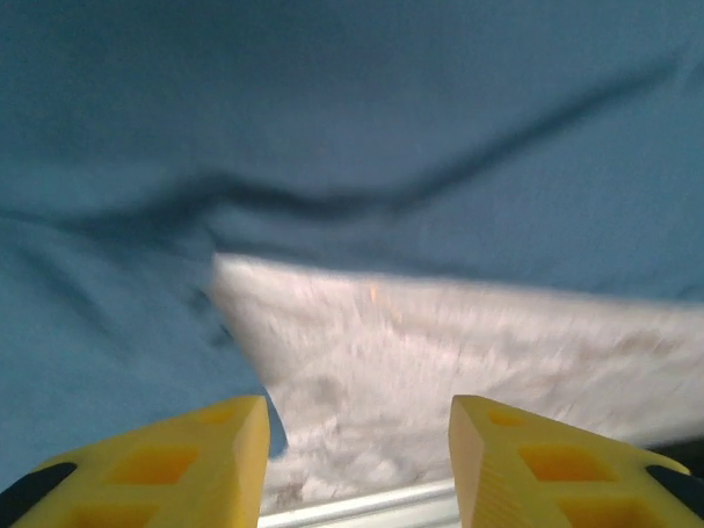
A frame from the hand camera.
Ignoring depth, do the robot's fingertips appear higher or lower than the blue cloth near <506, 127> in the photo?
lower
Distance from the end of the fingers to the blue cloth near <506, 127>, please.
roughly 118 mm
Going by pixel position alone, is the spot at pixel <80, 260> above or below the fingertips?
above
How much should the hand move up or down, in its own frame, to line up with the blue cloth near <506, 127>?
42 mm up
